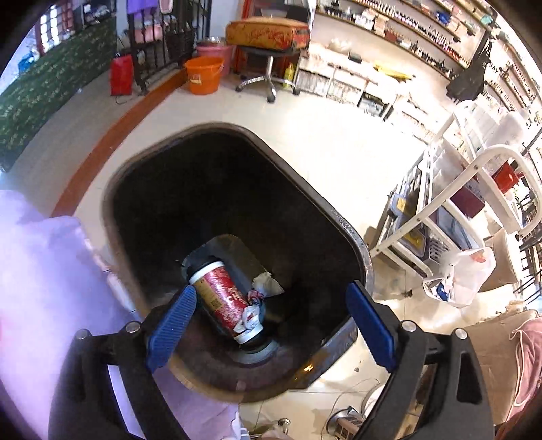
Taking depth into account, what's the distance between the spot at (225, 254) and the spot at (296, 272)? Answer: About 19.4 cm, straight-line.
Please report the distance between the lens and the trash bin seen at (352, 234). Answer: The trash bin seen at (352, 234) sits about 19.3 cm away.
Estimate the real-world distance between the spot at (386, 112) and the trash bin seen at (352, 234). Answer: About 181.5 cm, straight-line.
